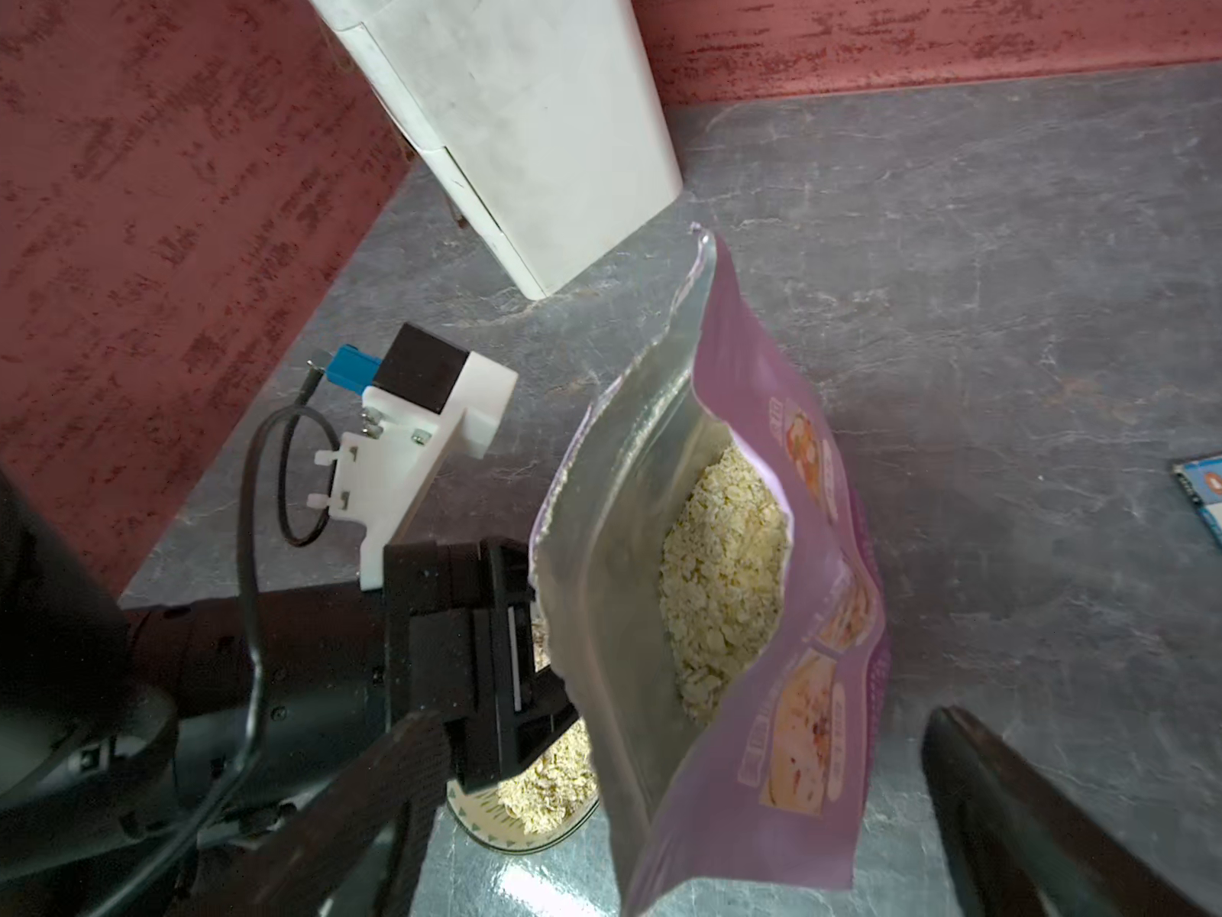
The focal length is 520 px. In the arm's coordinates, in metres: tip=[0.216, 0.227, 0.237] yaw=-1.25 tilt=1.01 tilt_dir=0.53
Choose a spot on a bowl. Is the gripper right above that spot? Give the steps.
Bowl: at (489, 826)
Spot straight below the gripper: (803, 757)
Offset right in the image ~ -0.153 m
Offset up in the image ~ -0.030 m
Image right, in the arm's axes = (cos(yaw), sin(yaw)) = (cos(-1.25), sin(-1.25)) = (0.315, -0.949)
Image up, in the arm's axes = (-sin(yaw), cos(yaw)) = (0.949, 0.315)
Move = offset right * image right + offset up * image up = -0.153 * (0.315, -0.949) + (-0.030) * (0.949, 0.315) = (-0.077, 0.136) m
Goal = tip + move = (0.216, 0.227) + (-0.077, 0.136) = (0.139, 0.363) m
Length of the move = sqrt((-0.077)**2 + 0.136**2) = 0.156 m
Lined up (within 0.02 m)? 0.156 >= 0.02, so no
